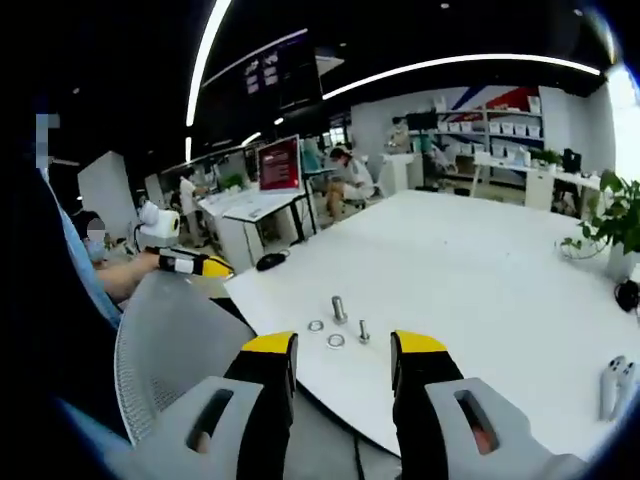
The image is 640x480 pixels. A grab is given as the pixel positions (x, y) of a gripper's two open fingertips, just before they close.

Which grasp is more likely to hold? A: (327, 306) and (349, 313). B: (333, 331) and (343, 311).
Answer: A

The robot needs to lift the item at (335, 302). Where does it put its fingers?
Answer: [[324, 309], [353, 308]]

